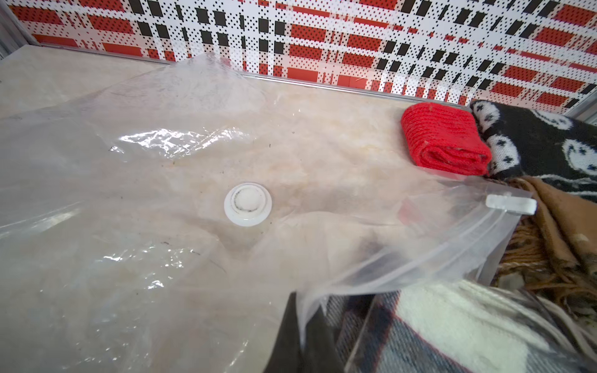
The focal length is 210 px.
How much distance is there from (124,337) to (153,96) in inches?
12.39

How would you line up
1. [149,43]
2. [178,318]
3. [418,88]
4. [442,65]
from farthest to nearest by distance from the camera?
[418,88] → [442,65] → [149,43] → [178,318]

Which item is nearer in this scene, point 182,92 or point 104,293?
point 104,293

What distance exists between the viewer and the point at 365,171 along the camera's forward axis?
314 mm

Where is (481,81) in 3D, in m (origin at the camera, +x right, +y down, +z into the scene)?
(0.416, -0.221, 0.478)

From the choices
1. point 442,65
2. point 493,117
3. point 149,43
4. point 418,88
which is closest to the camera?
point 493,117

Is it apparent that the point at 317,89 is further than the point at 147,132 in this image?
Yes

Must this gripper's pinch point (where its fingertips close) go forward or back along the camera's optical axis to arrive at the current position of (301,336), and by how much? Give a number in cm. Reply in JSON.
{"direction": "back", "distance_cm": 2.5}

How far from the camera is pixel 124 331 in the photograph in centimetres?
17.2

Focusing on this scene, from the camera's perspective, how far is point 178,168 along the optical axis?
267 millimetres

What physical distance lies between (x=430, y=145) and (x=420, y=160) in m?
0.03

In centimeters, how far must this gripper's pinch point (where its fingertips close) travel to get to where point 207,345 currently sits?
13.6

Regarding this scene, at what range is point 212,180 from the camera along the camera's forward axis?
0.26 meters

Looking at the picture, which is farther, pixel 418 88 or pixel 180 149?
pixel 418 88

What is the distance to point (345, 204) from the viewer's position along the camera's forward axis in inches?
10.87

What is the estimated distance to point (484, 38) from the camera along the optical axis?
0.41m

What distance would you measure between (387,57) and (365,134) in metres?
0.20

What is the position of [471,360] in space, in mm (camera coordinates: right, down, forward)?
(109, 104, 131)

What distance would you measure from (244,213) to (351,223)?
5.16 inches

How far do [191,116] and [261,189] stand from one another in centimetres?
16.7

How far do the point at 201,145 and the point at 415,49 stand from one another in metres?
0.46

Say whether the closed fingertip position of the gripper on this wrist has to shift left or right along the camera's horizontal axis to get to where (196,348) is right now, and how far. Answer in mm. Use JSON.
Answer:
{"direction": "left", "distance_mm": 86}

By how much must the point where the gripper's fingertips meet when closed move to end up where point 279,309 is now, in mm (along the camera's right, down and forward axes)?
(-19, 61, 103)

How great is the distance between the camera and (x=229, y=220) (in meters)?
0.24

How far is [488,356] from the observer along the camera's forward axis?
0.433ft

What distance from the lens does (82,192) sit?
0.757 feet

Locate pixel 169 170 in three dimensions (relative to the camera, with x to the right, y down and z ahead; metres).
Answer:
(-0.164, -0.017, 0.263)
